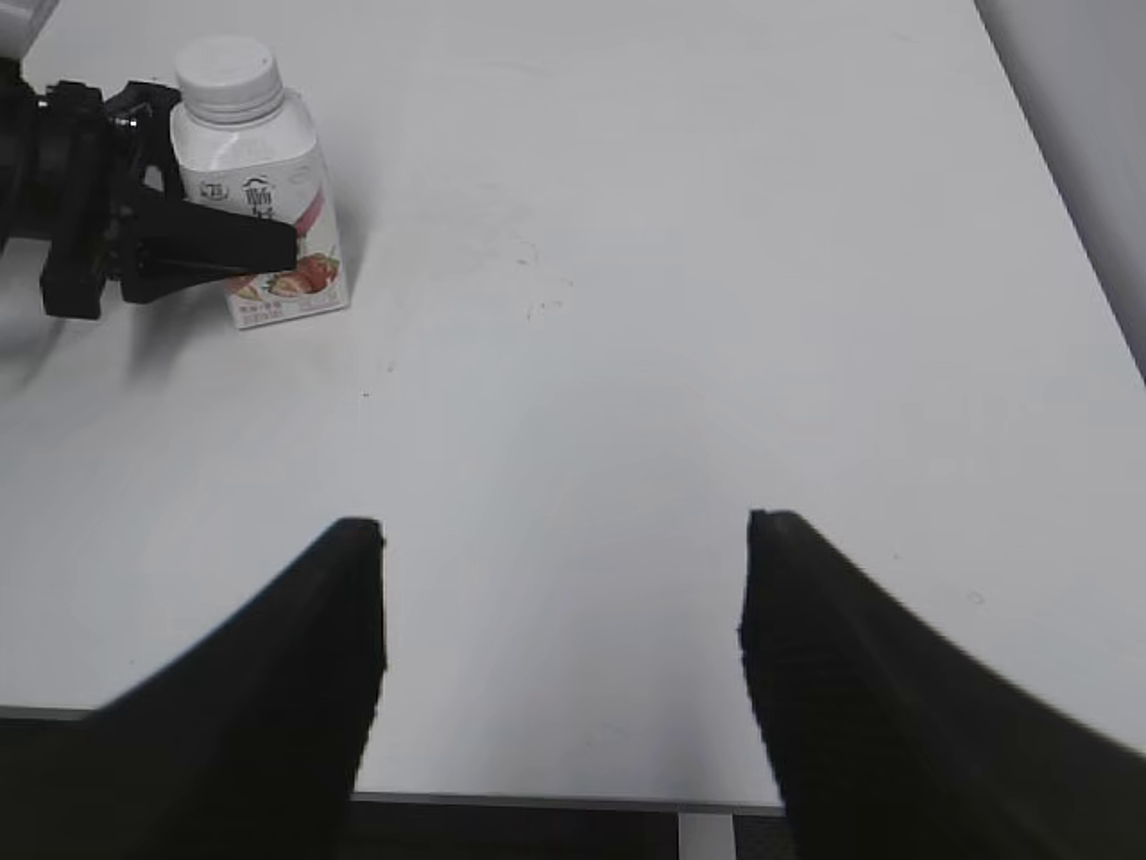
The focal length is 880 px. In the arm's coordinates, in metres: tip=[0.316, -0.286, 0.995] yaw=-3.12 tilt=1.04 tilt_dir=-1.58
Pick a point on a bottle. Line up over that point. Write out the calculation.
Bottle: at (244, 135)
Going straight down, the gripper lands at: (523, 849)
Offset right in the image ≈ -0.115 m
Offset up in the image ≈ 0.237 m
Image right, in the arm's axes = (cos(yaw), sin(yaw)) = (cos(-3.12), sin(-3.12)) = (-1.000, -0.022)
Image up, in the arm's axes = (-sin(yaw), cos(yaw)) = (0.022, -1.000)
Move = offset right × image right + offset up × image up = -0.115 × (-1.000, -0.022) + 0.237 × (0.022, -1.000) = (0.120, -0.234) m
Goal = tip + move = (0.316, -0.286) + (0.120, -0.234) = (0.436, -0.520) m
Length of the move = √(0.120² + (-0.234)²) = 0.263 m
Already lined up (within 0.02 m)? 0.263 ≥ 0.02, so no
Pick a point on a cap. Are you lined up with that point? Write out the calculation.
Cap: at (228, 79)
Going straight down, the gripper lands at: (523, 849)
Offset right in the image ≈ -0.118 m
Offset up in the image ≈ 0.245 m
Image right, in the arm's axes = (cos(yaw), sin(yaw)) = (cos(-3.12), sin(-3.12)) = (-1.000, -0.022)
Image up, in the arm's axes = (-sin(yaw), cos(yaw)) = (0.022, -1.000)
Move = offset right × image right + offset up × image up = -0.118 × (-1.000, -0.022) + 0.245 × (0.022, -1.000) = (0.123, -0.242) m
Goal = tip + move = (0.316, -0.286) + (0.123, -0.242) = (0.439, -0.528) m
Length of the move = √(0.123² + (-0.242)²) = 0.271 m
Lined up (within 0.02 m)? 0.271 ≥ 0.02, so no
